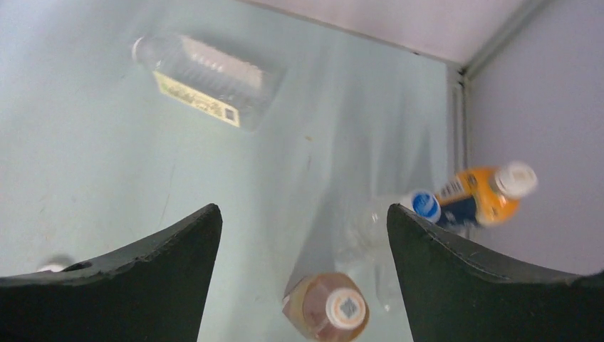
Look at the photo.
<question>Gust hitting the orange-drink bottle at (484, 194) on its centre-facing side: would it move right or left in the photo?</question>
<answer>right</answer>
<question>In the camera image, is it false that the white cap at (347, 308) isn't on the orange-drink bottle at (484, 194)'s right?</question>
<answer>no</answer>
